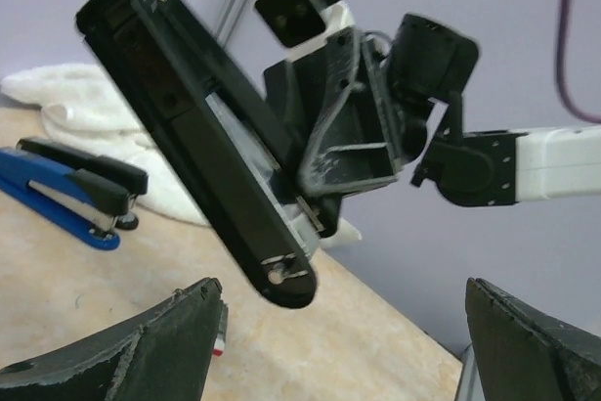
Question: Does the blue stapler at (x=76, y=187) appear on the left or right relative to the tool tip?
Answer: left

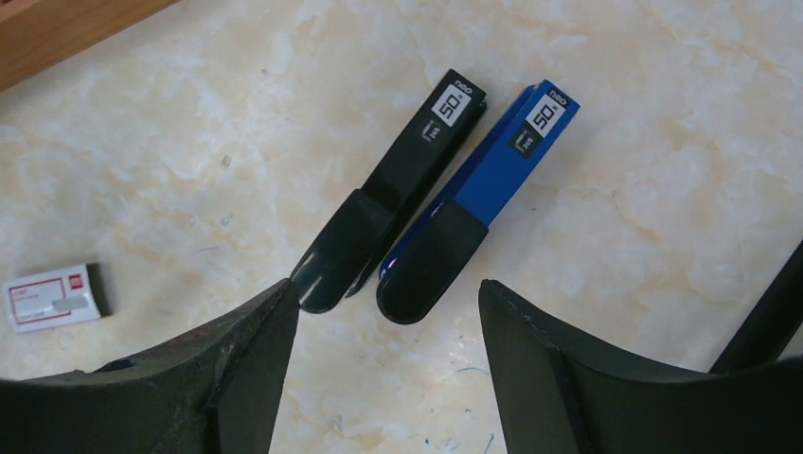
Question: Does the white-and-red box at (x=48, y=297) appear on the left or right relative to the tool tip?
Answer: left

